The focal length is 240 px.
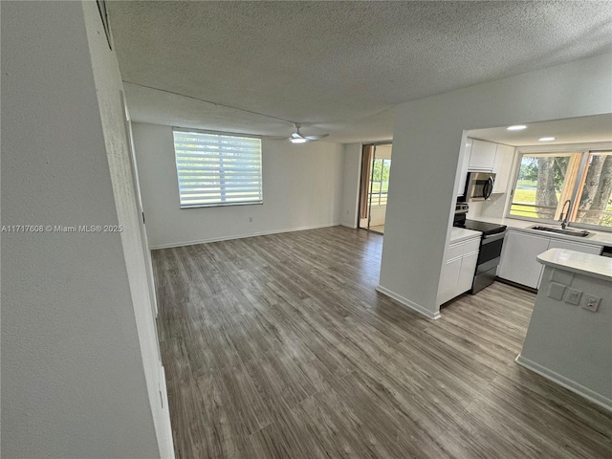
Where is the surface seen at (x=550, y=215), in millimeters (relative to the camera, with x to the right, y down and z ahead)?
(3634, -206, 3512)

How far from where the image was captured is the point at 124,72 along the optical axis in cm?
193

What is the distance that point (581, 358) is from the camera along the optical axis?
1.79 metres

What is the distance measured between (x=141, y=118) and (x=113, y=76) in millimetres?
3197

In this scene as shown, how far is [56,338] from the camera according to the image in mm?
578

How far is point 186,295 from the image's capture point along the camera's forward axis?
3.07 metres

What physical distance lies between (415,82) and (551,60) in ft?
2.81

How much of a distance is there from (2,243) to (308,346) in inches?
84.2

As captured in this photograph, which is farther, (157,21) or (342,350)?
(342,350)

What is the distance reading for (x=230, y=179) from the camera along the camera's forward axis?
5.22m

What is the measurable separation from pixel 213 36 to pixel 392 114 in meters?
2.35

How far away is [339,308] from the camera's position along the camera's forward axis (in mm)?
2838

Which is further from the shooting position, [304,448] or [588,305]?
[588,305]

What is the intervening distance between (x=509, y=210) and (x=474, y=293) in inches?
68.1

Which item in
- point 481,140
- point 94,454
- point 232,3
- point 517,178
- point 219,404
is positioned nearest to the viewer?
point 94,454

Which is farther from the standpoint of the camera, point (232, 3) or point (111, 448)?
point (232, 3)

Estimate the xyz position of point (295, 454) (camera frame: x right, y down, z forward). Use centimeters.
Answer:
(-6, 132, 138)

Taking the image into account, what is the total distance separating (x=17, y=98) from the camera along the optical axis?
1.50 ft

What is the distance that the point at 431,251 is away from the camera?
259 centimetres

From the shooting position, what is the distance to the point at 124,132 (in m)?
1.51

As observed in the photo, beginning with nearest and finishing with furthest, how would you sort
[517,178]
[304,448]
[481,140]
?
[304,448] → [481,140] → [517,178]

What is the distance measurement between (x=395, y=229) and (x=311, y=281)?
1.40m

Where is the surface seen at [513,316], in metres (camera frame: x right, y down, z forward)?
(2.40, 1.00, 2.72)
